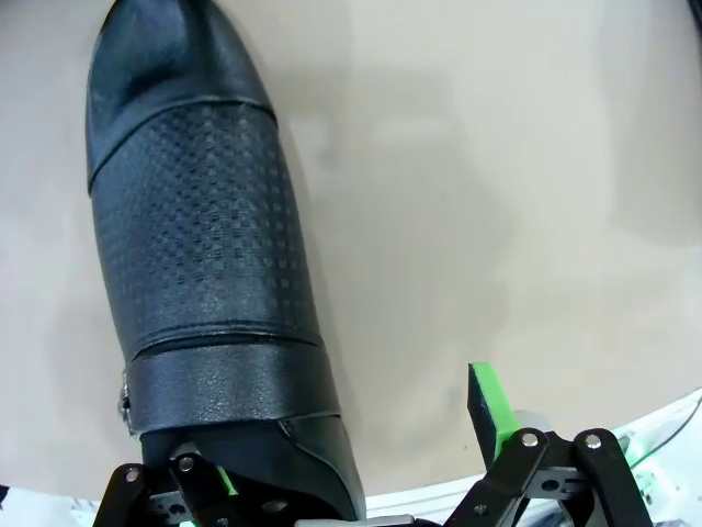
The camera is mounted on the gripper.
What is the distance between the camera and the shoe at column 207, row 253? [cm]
11.4 centimetres.
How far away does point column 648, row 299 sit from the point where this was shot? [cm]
20.4 centimetres.
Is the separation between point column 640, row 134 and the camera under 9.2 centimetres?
Nope.
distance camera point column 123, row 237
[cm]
11.8 centimetres.
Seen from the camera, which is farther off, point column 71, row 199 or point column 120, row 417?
Point column 120, row 417.
